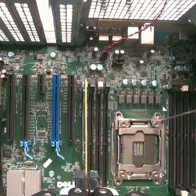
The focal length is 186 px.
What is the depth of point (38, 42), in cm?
25.1
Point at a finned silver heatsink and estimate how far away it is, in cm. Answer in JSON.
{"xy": [23, 183], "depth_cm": 24.7}
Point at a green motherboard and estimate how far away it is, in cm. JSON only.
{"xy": [37, 141], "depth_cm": 25.7}
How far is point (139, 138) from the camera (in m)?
0.258
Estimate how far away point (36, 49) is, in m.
0.259
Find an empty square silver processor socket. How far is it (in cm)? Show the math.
Pixel: (137, 148)
Edge pixels: (138, 119), (138, 179)
Size in the image = 179 - 119 = 60 px
Real size ≈ 8.3 cm
Depth = focal length · real size / size in the image = 186 · 8.3 / 60 = 25.7 cm
